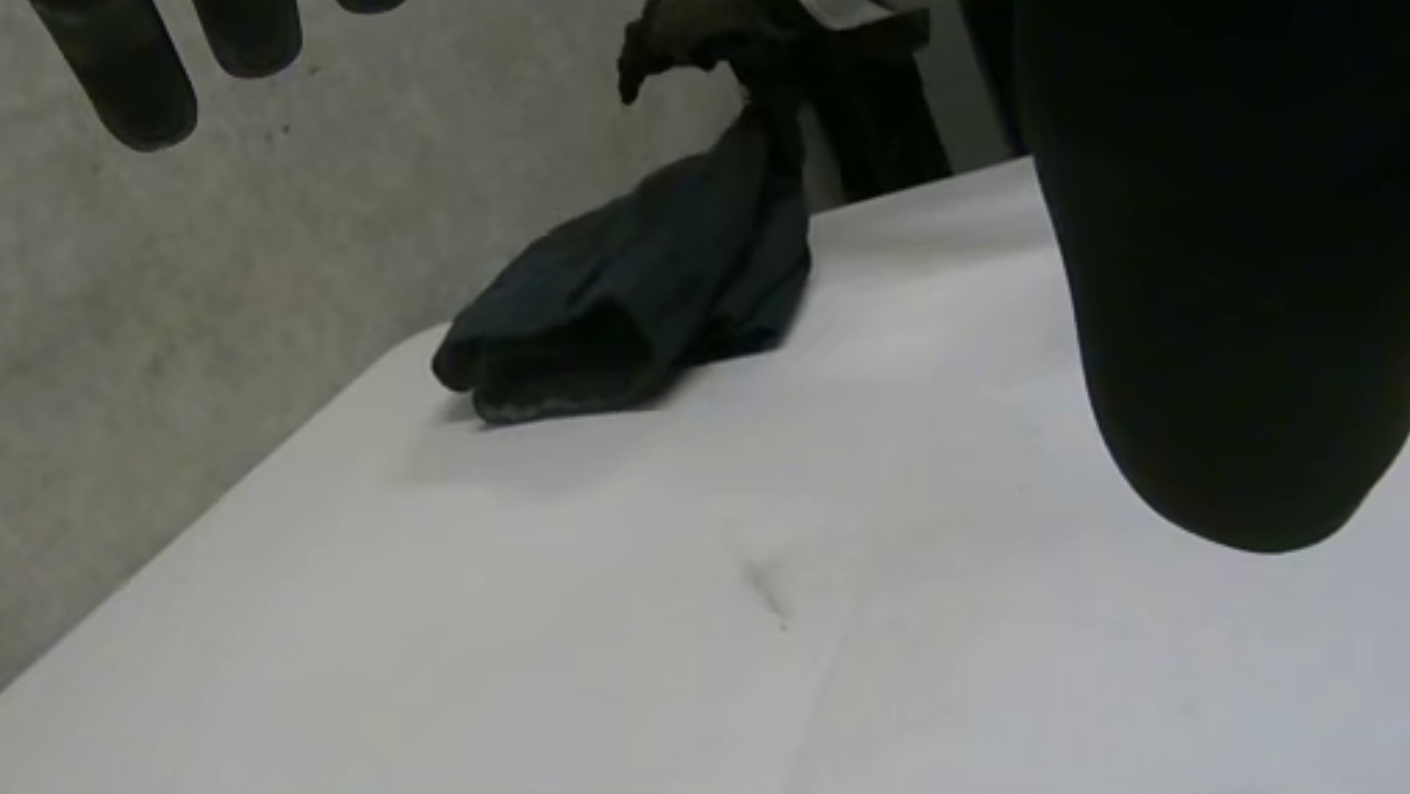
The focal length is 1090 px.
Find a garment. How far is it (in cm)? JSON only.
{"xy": [681, 276], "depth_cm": 58.2}
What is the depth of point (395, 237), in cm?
102.0
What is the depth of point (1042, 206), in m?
0.60
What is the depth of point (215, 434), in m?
0.82
